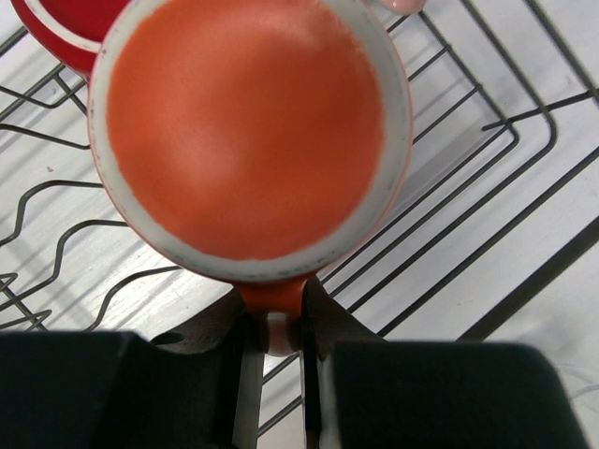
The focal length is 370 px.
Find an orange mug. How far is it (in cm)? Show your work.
Position in the image: (245, 131)
Endpoints: (90, 142), (411, 142)
Span in the image = 411 − 90 = 321 px
Real span ≈ 6.6 cm
Distance = focal length × real span / span in the image = 370 × 6.6 / 321 = 7.6 cm
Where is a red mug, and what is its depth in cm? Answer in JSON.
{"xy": [65, 23], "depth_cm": 12.6}
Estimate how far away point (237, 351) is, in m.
0.076
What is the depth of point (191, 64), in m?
0.072
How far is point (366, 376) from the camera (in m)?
0.031
